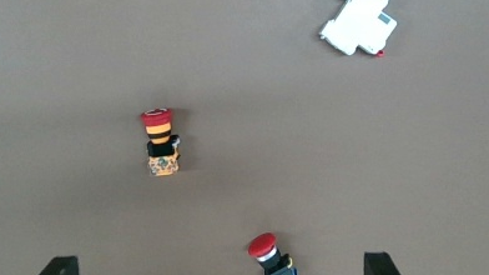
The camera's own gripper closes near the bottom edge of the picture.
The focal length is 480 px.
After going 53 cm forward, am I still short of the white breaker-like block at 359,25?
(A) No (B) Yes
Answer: A
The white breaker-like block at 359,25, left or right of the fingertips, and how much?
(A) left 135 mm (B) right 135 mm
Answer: B
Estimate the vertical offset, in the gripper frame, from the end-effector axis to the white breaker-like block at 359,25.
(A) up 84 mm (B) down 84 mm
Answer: A
